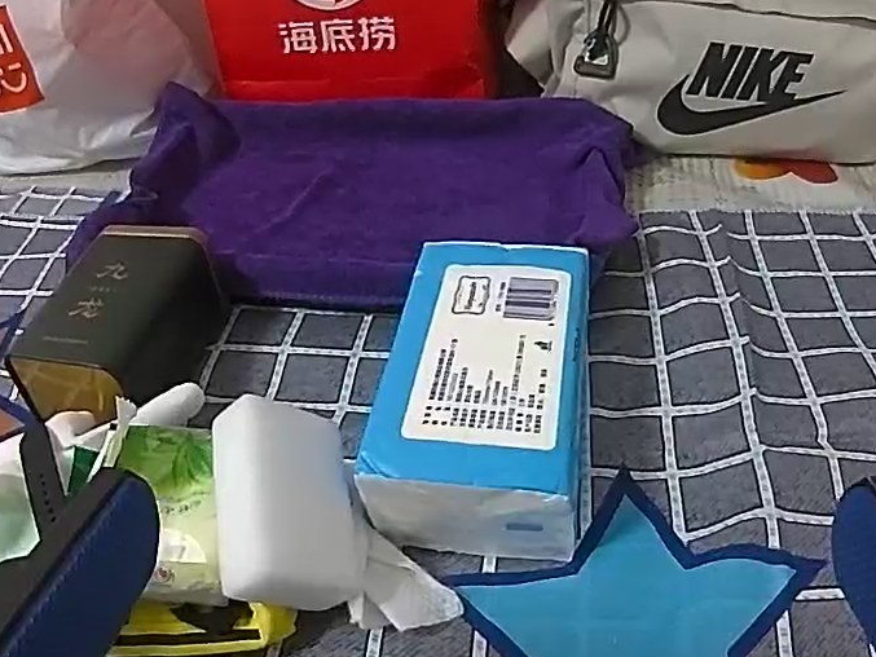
Of the grey Nike pouch and the blue star near [634, 638], the one nearer the lens is the blue star.
In camera coordinates, the grey checked cloth has a depth of 0.421 meters.
Measured point to point, the blue tissue pack near [476, 428] and the grey Nike pouch near [721, 31] are 0.371 meters apart.
The true width of the blue tissue pack is 0.092 meters.
